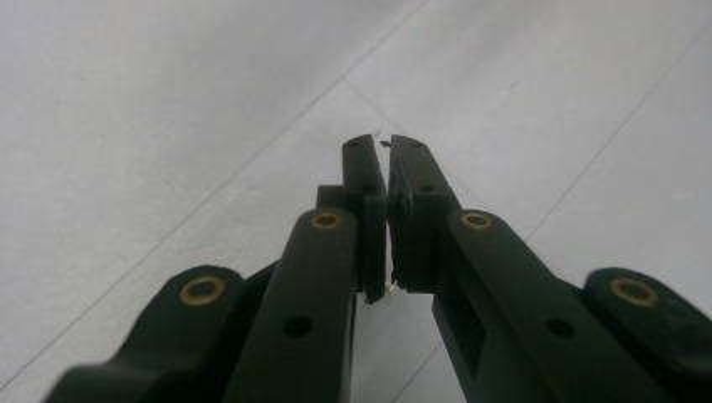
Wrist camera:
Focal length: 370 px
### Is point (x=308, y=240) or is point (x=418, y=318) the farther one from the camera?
Point (x=418, y=318).

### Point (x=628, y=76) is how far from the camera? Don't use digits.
One hundred forty-seven millimetres.

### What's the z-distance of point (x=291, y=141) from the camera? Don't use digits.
One hundred thirty-six millimetres.

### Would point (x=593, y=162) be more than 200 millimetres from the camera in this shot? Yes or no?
No.

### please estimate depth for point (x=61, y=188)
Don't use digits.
One hundred twenty-nine millimetres.

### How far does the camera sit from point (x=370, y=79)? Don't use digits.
One hundred forty-three millimetres.

